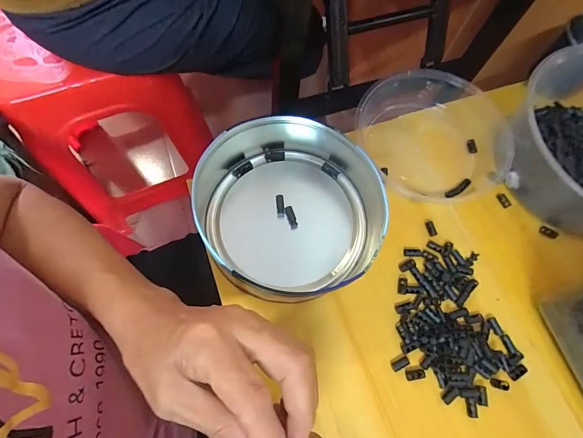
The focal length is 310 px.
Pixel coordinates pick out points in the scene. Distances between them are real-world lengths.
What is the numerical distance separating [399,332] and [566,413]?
0.596 feet

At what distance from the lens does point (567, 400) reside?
321 millimetres

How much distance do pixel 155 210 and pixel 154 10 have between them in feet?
1.709

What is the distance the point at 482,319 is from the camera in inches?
13.30

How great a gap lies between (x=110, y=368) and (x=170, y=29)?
18.05 inches

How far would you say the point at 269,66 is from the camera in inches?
24.71

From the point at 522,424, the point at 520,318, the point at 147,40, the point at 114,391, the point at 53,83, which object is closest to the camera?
the point at 114,391

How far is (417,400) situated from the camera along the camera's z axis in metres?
0.310

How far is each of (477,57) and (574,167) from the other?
0.823 feet

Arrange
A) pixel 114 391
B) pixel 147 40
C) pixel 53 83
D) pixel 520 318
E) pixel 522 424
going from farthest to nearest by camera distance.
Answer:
pixel 53 83
pixel 147 40
pixel 520 318
pixel 522 424
pixel 114 391

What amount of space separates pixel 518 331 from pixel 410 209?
0.174m

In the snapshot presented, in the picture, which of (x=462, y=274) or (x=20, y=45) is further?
(x=20, y=45)

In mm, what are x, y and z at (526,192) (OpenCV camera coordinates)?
(294, -33, 387)

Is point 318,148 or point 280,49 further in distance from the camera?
point 280,49

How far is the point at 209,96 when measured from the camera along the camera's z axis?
964 mm

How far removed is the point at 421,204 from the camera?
38.5cm

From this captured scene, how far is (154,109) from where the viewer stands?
1.896 feet

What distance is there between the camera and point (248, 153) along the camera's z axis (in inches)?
15.58

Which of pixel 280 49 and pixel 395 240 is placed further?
pixel 280 49

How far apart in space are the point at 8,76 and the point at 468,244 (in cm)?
74.0

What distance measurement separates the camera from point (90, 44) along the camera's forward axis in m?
0.439

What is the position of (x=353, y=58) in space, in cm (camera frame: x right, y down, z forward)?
(9.5, -24.9, 47.9)

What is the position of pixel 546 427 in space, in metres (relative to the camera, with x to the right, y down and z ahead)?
(0.252, 0.206, 0.306)
